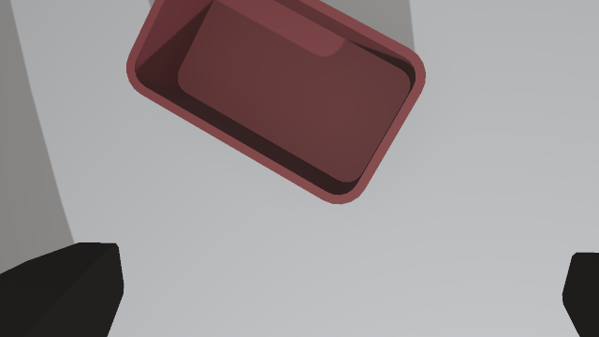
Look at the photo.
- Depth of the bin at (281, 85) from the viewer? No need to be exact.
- 39 cm
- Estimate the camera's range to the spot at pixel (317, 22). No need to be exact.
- 37 cm
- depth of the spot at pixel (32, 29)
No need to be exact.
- 42 cm
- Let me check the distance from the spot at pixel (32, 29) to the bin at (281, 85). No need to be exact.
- 22 cm
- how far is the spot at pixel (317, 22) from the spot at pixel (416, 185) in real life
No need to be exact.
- 14 cm
